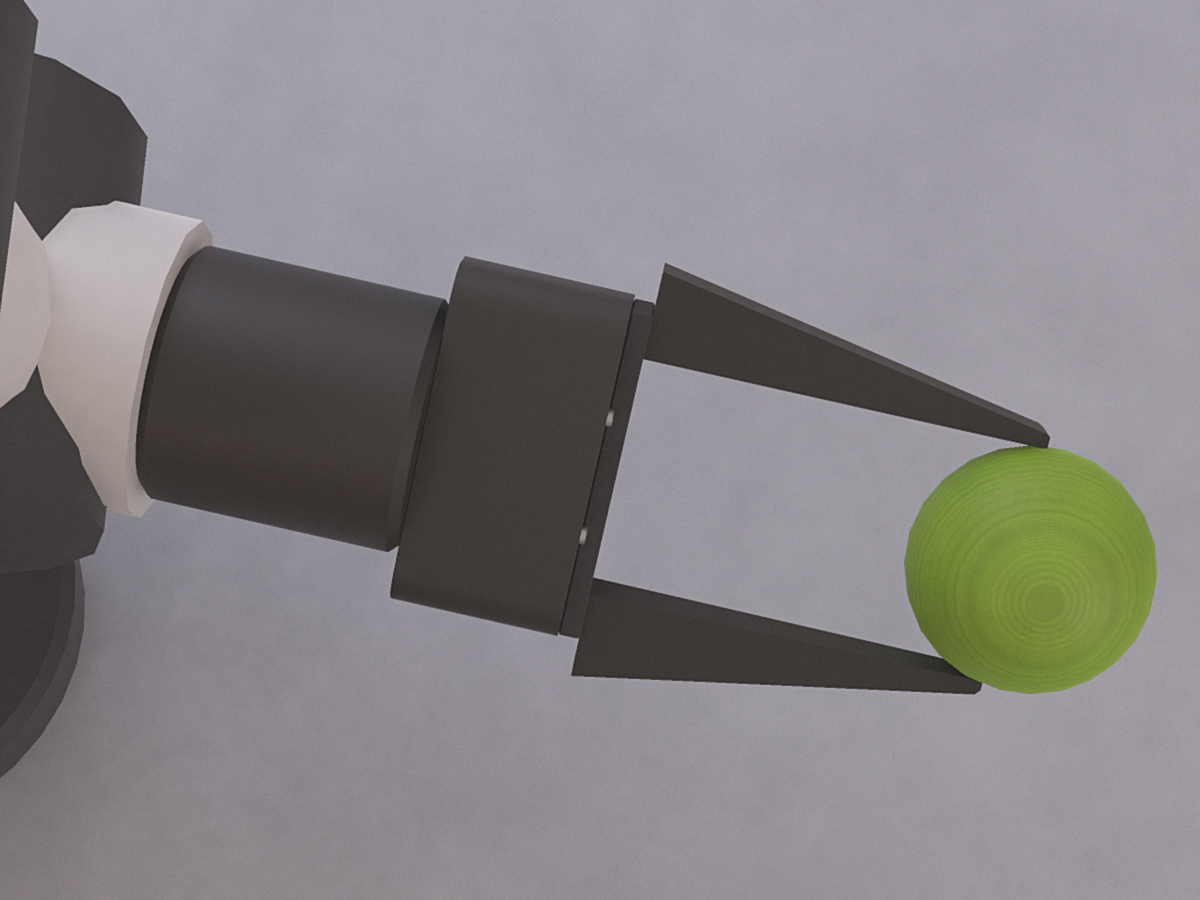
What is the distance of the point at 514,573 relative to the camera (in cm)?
61.4

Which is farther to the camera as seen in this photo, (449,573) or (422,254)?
(422,254)

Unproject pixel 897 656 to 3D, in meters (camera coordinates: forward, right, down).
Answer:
(0.628, 0.084, 0.058)

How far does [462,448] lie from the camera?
1.990ft

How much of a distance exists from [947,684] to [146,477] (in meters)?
0.23

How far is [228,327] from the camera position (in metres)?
0.59

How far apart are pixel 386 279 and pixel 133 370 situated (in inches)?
8.40

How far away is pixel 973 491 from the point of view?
1.963 feet

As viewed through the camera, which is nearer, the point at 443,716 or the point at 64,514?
the point at 64,514

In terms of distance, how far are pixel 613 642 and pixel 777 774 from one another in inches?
5.56

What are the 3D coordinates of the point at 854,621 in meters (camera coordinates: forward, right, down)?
(0.763, 0.087, 0.059)

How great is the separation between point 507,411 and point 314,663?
172 mm

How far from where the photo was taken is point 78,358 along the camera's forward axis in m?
0.58

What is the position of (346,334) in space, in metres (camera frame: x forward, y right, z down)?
(0.592, -0.067, -0.031)

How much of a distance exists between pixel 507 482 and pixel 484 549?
2.0 cm

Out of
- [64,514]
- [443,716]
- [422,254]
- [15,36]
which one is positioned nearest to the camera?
[15,36]

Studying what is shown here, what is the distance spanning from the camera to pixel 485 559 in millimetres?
613

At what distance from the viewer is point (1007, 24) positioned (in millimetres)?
845

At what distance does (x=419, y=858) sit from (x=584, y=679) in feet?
0.26

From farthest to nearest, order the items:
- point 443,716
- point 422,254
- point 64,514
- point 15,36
point 422,254 > point 443,716 > point 64,514 > point 15,36

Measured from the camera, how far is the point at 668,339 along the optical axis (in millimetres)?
604

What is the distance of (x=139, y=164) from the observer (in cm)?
63.8

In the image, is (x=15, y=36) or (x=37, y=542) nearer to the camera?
(x=15, y=36)
